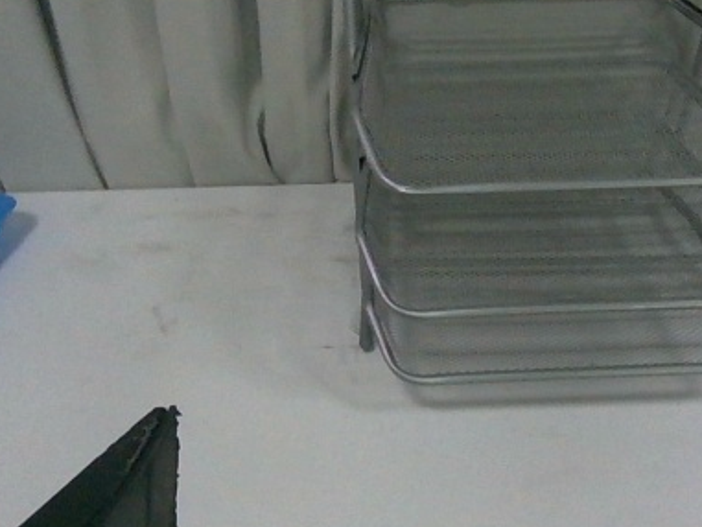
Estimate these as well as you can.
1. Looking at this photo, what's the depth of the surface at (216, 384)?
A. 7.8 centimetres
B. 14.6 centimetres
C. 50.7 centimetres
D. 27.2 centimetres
C
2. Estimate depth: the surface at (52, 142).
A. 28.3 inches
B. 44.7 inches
A
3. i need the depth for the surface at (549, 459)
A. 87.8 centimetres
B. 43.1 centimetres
B
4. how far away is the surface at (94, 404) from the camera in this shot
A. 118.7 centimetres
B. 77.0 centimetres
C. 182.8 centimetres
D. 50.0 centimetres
D
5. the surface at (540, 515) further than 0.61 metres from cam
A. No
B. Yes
A
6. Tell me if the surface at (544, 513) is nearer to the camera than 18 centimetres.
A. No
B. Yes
A
